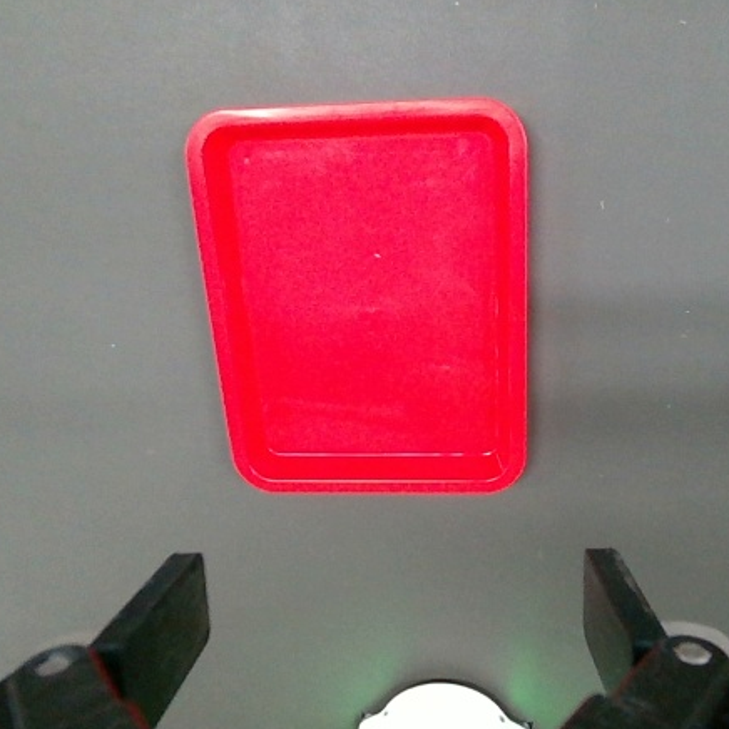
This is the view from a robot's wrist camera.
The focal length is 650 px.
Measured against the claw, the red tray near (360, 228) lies left.
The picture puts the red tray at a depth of 54.0 cm.
